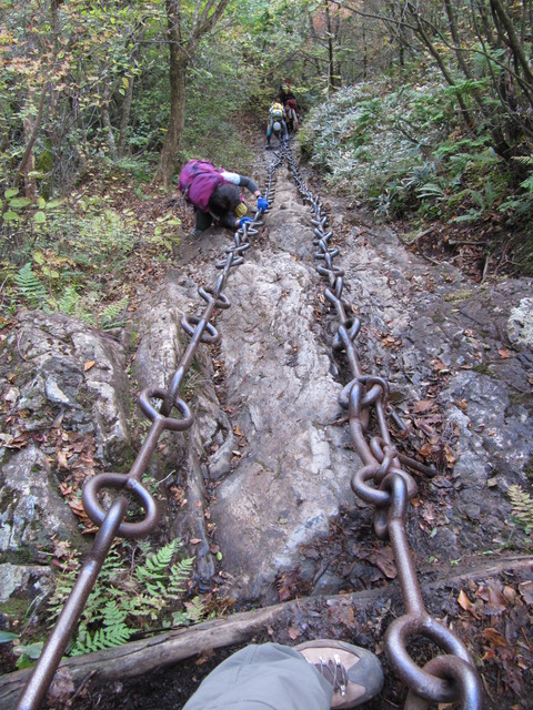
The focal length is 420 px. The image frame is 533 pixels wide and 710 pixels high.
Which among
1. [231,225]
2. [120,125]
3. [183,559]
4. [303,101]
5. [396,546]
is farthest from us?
[303,101]

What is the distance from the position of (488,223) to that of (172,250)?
411cm

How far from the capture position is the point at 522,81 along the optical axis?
3.88 metres

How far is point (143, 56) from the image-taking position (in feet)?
31.7

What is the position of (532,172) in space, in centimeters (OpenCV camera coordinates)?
(247, -169, 386)

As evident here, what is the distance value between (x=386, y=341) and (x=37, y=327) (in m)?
2.69

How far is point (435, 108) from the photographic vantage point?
6656mm

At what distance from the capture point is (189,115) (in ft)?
37.4

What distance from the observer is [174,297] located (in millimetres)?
4336

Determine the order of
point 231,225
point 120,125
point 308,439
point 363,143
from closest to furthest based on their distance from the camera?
point 308,439
point 231,225
point 363,143
point 120,125

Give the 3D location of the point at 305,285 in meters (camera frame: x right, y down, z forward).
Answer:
(0.40, -0.71, 4.26)

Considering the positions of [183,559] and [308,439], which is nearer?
[183,559]

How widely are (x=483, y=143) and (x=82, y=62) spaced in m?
6.45

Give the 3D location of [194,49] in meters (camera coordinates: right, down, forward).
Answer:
(-1.44, -6.15, 8.36)

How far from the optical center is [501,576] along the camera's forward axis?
164cm

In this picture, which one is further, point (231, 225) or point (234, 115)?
point (234, 115)

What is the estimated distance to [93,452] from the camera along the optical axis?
94.8 inches

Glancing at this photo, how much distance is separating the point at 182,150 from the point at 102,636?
10.4 meters

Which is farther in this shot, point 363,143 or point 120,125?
point 120,125

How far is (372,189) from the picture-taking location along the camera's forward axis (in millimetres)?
6035

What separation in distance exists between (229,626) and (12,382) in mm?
1922

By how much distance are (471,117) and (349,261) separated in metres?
2.76

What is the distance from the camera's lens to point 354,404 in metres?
2.14
